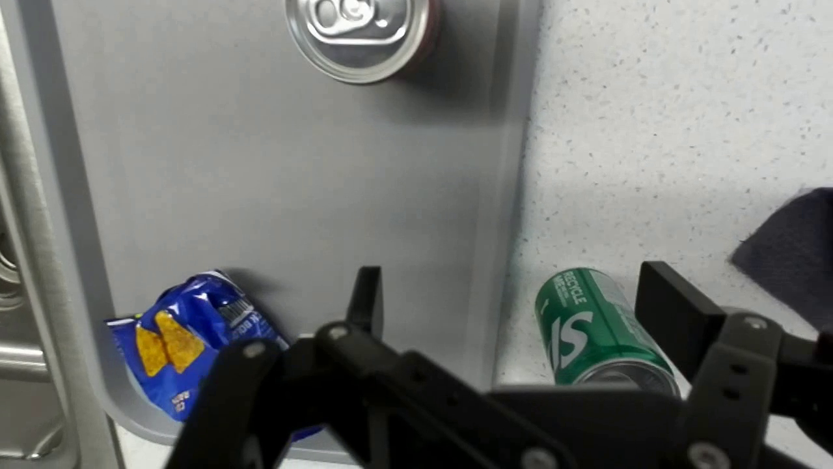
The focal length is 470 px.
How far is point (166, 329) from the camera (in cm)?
31.2
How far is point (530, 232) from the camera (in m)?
0.31
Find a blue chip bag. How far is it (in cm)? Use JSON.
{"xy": [189, 346], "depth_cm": 30.9}
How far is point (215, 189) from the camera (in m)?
0.32
